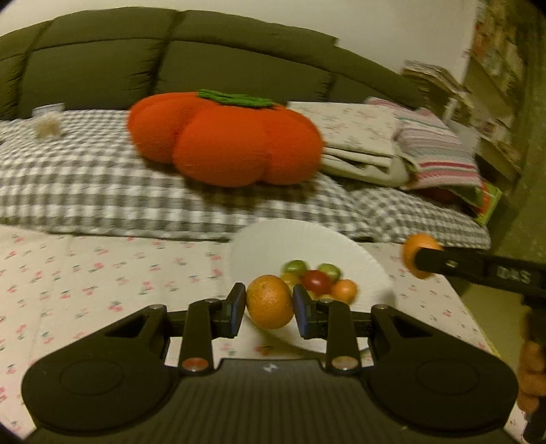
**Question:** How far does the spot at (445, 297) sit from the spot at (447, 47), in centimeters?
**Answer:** Roughly 153.1 centimeters in a straight line.

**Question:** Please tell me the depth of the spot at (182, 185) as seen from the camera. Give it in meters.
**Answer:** It's 0.347 meters away.

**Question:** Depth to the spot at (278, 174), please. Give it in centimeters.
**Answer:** It's about 36.6 centimeters away.

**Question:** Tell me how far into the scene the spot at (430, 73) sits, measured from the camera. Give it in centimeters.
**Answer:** 82.6 centimeters from the camera.

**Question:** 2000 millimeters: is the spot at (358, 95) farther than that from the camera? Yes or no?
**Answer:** No.

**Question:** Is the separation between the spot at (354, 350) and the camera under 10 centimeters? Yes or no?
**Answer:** Yes.

